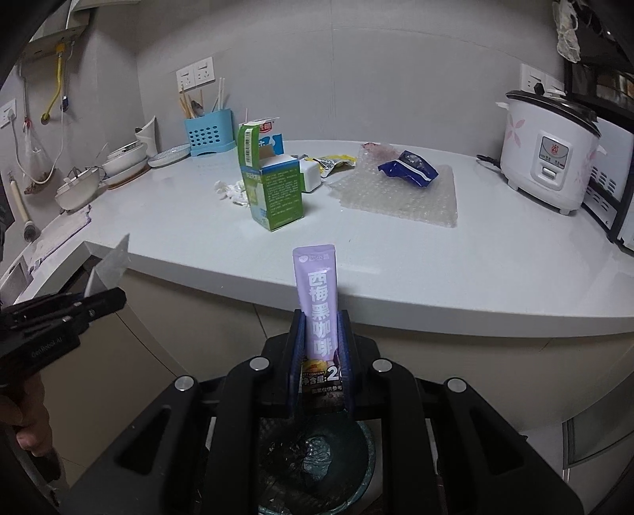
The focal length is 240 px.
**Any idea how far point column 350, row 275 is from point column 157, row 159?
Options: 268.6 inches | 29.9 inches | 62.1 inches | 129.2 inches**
29.9 inches

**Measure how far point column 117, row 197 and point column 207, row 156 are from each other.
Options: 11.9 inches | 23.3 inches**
11.9 inches

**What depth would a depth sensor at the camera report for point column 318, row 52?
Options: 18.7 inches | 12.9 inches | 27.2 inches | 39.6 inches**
18.7 inches

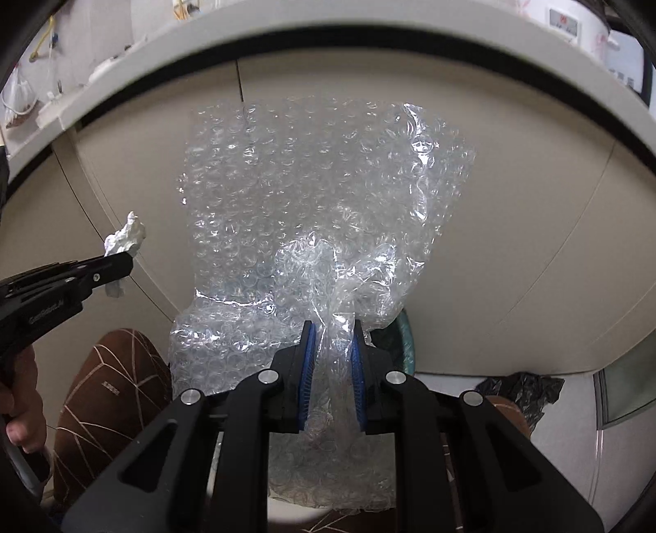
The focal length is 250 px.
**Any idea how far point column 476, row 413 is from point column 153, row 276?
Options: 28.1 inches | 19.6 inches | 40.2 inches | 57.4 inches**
28.1 inches

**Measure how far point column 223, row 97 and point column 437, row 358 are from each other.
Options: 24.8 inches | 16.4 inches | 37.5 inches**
24.8 inches

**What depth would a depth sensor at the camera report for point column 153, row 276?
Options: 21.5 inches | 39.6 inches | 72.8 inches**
21.5 inches

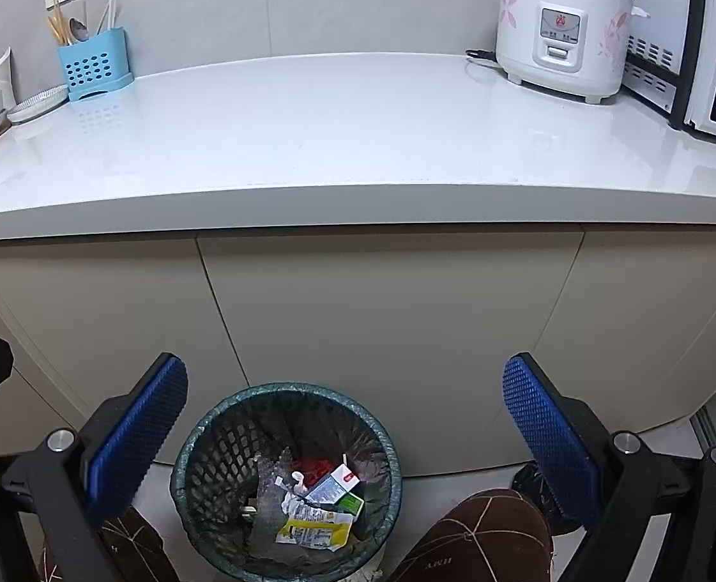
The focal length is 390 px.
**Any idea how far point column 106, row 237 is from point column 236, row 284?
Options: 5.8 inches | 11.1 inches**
5.8 inches

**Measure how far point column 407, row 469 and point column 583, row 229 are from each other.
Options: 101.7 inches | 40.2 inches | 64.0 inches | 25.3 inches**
25.3 inches

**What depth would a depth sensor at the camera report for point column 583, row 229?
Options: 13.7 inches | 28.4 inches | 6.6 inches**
13.7 inches

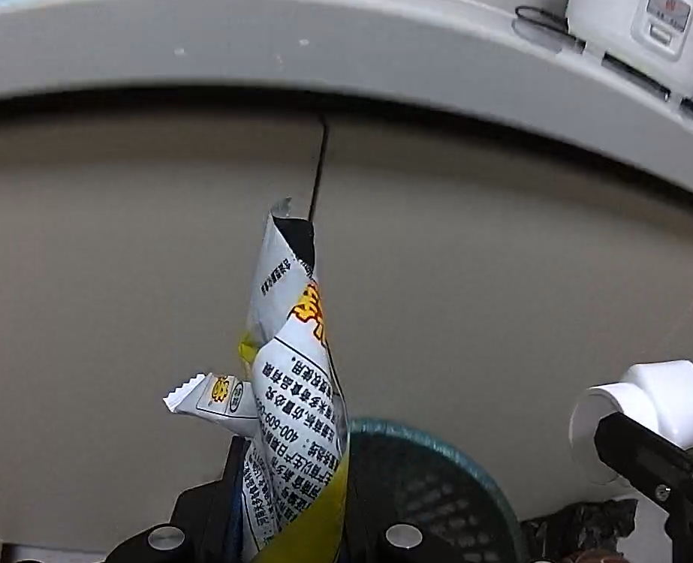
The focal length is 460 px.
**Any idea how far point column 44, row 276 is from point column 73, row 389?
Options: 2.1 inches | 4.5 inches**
4.5 inches

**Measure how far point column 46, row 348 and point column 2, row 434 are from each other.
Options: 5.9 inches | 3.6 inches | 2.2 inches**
5.9 inches

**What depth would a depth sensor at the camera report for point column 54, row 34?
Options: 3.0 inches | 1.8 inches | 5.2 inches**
5.2 inches

